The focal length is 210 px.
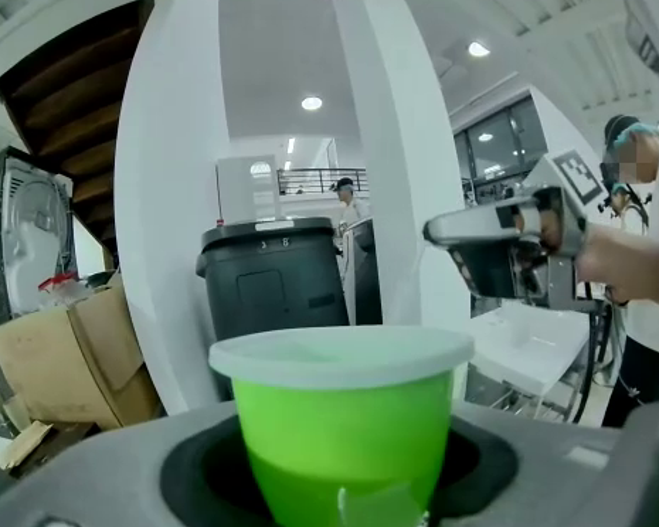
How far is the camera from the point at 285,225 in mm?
737

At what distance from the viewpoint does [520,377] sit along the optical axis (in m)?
0.43

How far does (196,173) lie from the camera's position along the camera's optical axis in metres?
1.21

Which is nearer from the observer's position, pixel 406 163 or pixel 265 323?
pixel 406 163

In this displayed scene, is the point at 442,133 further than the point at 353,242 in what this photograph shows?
No

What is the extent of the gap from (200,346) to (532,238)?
1.11m

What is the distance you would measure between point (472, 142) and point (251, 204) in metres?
6.50

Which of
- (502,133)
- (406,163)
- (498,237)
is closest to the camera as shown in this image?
(498,237)

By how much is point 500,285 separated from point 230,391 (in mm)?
1239

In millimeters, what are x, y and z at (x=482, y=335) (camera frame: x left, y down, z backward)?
(-674, 300, -773)

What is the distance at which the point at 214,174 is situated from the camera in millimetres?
1759

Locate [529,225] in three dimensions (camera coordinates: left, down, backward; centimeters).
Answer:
(-17.4, -3.9, -14.6)

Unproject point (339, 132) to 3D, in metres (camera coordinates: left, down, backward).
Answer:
(-0.217, -3.397, -5.201)

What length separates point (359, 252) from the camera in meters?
1.20

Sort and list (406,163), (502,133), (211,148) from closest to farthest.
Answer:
1. (406,163)
2. (211,148)
3. (502,133)

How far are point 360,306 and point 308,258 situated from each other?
59.4cm

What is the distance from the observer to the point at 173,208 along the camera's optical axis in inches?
32.59

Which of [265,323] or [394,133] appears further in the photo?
[265,323]

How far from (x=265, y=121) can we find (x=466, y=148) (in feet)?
18.33

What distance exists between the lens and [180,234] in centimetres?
88.7

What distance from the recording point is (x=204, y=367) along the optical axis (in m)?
0.83

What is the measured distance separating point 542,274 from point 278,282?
2.392 feet

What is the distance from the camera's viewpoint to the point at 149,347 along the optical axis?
0.54m
